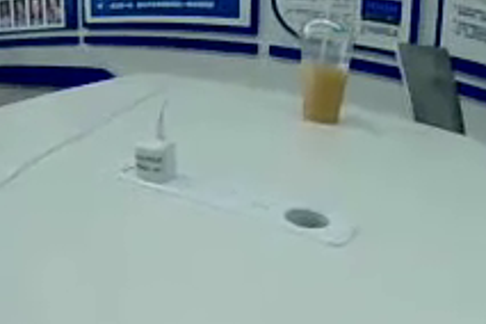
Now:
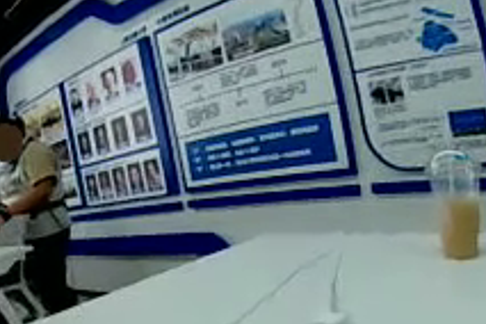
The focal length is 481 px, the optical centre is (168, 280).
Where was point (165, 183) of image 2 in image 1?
[64, 17]
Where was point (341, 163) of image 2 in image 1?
[242, 20]
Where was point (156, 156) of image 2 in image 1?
out of view
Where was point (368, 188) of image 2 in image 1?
[265, 48]
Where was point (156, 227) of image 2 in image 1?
[48, 58]
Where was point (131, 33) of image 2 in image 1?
out of view
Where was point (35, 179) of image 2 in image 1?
out of view
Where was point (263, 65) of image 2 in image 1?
out of view
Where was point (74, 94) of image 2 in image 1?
out of view
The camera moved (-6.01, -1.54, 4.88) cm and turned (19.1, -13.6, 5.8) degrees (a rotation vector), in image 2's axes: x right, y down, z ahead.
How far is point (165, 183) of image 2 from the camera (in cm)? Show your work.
In image 1: (64, 17)
Lens distortion: too large to triangulate
Estimated depth ≈ 316.5 cm
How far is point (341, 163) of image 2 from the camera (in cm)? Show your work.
In image 1: (242, 20)
Lens distortion: too large to triangulate
Estimated depth ≈ 219.7 cm
